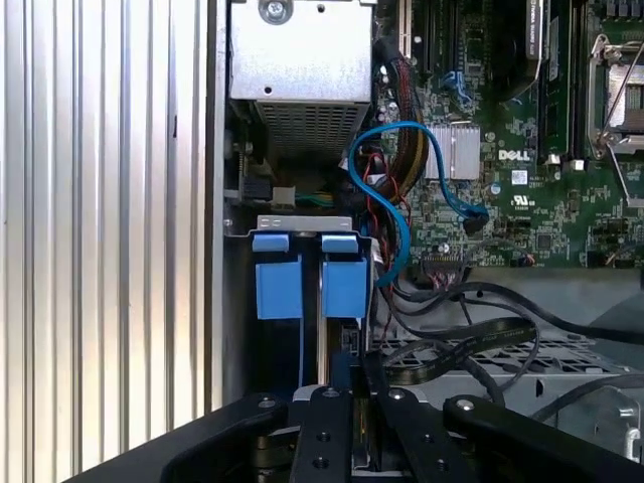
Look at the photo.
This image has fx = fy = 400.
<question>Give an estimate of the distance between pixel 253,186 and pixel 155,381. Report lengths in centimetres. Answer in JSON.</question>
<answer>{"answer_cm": 22.0}</answer>
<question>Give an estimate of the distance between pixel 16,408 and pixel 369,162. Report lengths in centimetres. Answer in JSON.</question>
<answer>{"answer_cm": 34.6}</answer>
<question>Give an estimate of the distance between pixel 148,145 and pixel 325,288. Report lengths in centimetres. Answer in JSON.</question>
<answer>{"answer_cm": 23.1}</answer>
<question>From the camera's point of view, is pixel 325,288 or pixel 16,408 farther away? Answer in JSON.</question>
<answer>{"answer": "pixel 16,408"}</answer>
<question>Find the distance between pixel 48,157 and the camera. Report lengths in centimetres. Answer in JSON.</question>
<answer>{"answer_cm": 32.4}</answer>
